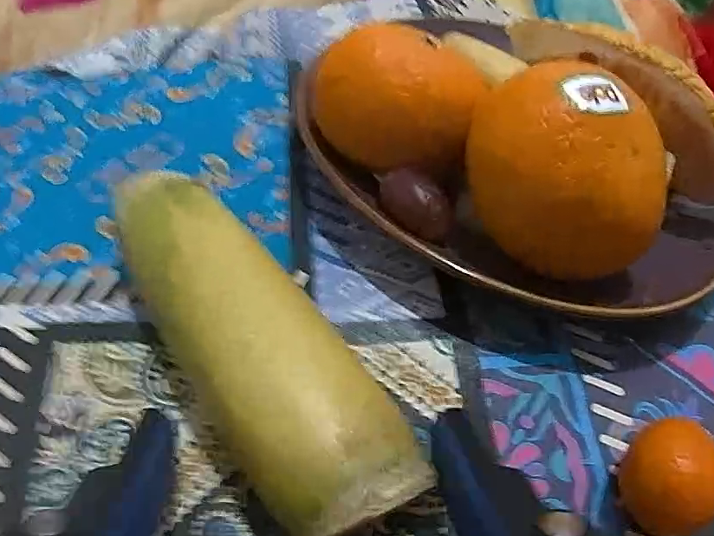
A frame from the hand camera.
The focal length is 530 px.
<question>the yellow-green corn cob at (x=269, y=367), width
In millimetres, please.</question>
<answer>Around 35 millimetres, I'd say.</answer>
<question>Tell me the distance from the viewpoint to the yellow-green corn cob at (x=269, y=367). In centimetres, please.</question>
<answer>Looks like 11.2 centimetres.</answer>
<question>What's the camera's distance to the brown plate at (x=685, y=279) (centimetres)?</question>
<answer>Its depth is about 15.1 centimetres.</answer>
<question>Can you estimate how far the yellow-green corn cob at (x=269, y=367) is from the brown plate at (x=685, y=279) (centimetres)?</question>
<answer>Just about 14.7 centimetres.</answer>
